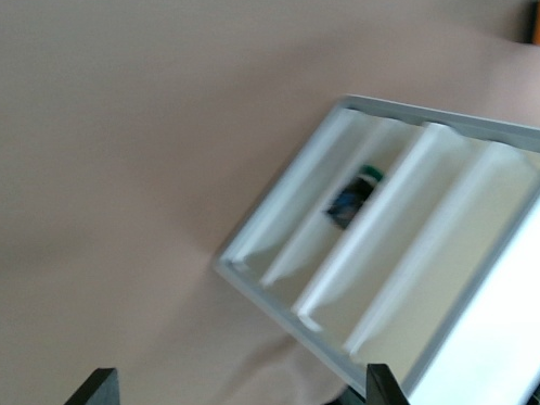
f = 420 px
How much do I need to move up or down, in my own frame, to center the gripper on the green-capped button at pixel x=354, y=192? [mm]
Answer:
61 up
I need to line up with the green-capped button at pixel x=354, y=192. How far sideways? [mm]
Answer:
105 to the right
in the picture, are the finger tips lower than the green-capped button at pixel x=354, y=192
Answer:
yes
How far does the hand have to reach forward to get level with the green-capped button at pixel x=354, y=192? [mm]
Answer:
329
